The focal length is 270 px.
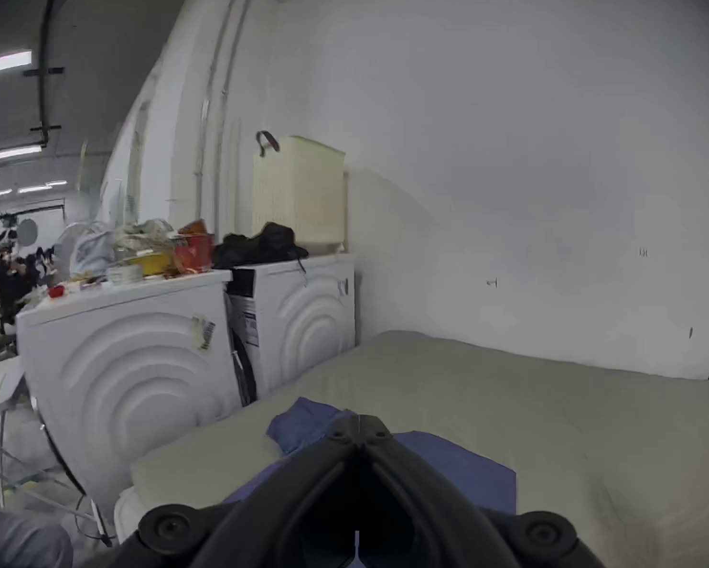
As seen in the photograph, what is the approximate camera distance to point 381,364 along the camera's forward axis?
874 millimetres

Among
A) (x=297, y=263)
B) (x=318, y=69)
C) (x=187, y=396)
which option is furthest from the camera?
(x=318, y=69)

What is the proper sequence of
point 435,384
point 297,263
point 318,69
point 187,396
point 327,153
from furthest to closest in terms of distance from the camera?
1. point 318,69
2. point 327,153
3. point 297,263
4. point 435,384
5. point 187,396

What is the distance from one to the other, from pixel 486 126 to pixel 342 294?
94.7 cm

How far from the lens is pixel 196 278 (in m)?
0.60

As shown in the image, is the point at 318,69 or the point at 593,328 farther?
the point at 318,69

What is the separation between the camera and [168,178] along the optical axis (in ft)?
3.91

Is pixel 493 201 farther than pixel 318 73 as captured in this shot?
No

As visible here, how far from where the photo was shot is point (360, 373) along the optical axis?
0.81 metres

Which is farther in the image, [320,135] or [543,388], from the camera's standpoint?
[320,135]

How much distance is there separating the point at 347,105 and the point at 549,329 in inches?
56.92

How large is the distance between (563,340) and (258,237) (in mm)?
1228

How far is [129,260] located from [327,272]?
69.4 centimetres

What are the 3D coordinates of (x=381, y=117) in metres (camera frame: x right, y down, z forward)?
(0.125, -0.820, 1.174)

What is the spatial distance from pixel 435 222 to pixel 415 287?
0.30 m

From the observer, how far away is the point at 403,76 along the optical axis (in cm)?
107.0

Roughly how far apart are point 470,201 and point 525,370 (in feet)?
2.26

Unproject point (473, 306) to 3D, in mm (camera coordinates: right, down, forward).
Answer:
(500, 90, 1063)

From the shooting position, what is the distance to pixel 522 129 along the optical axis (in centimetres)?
83.8

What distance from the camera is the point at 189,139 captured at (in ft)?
4.11

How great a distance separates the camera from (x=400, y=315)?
1.26 metres

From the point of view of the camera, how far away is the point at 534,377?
72.5cm

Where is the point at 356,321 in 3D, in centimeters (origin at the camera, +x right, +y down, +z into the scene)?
(1.1, 19.4, 140.7)
